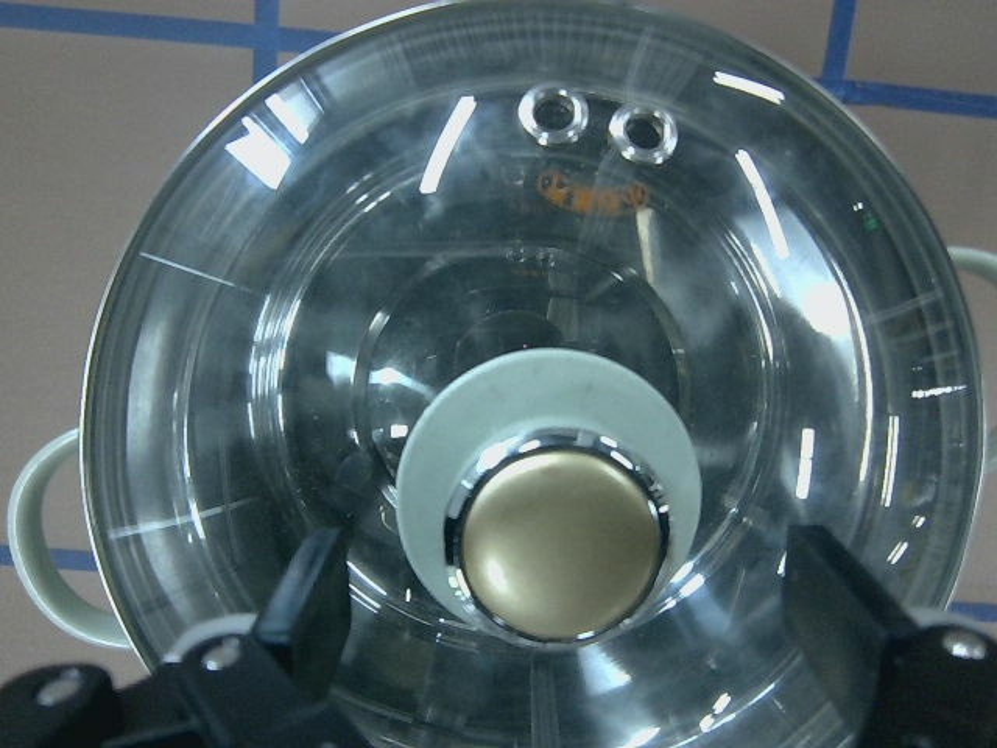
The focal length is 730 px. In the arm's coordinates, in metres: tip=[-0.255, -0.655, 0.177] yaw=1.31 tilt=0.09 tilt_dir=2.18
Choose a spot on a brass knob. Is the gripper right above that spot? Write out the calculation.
Brass knob: at (558, 546)
Where the gripper would land: (563, 548)
Offset right in the picture ~ -0.003 m
Offset up in the picture ~ 0.008 m
Picture right, in the arm's axes = (cos(yaw), sin(yaw)) = (cos(1.31), sin(1.31)) = (0.258, 0.966)
Picture up, in the arm's axes = (-sin(yaw), cos(yaw)) = (-0.966, 0.258)
Move = offset right * picture right + offset up * picture up = -0.003 * (0.258, 0.966) + 0.008 * (-0.966, 0.258) = (-0.009, -0.001) m
Target = tip + move = (-0.255, -0.655) + (-0.009, -0.001) = (-0.264, -0.656) m
Distance to move = sqrt((-0.009)**2 + (-0.001)**2) = 0.009 m
Lined up (within 0.02 m)? 0.009 < 0.02, so yes
